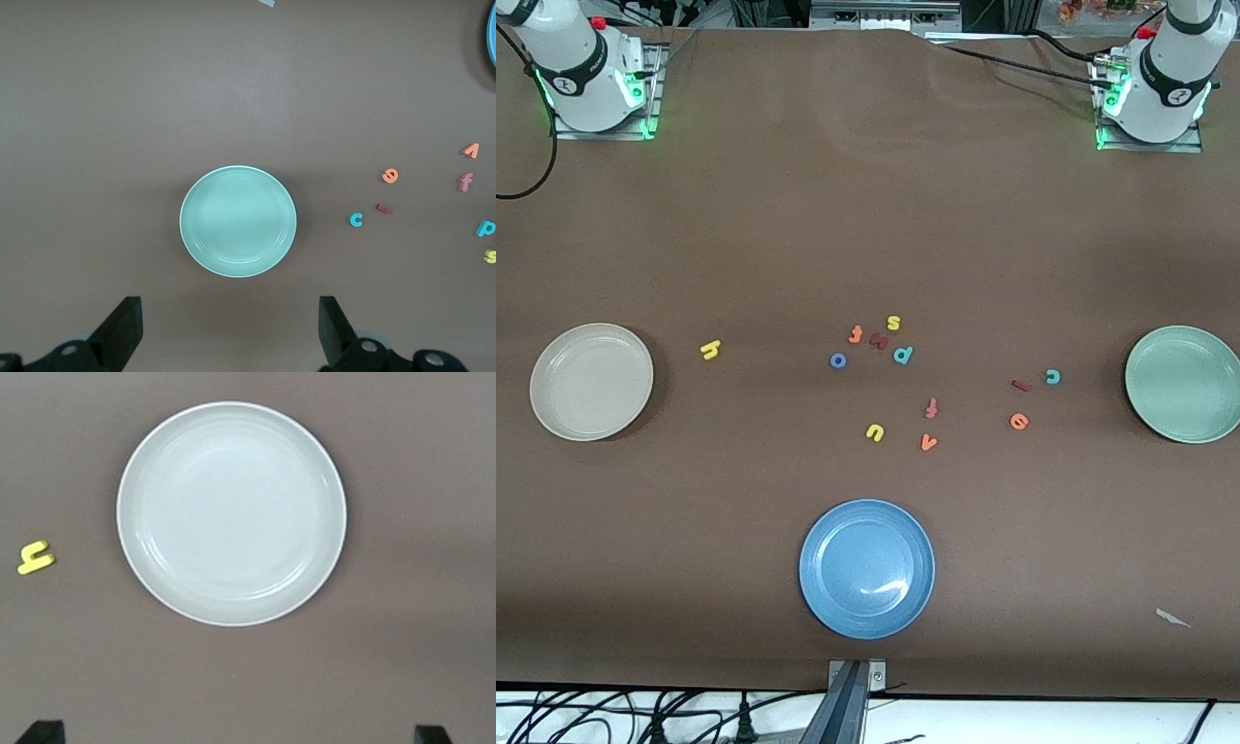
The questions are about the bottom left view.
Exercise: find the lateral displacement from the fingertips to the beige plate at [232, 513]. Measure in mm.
32 mm left
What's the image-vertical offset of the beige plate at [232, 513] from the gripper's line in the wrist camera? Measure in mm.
25 mm up
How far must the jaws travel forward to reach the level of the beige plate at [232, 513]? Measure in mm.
374 mm
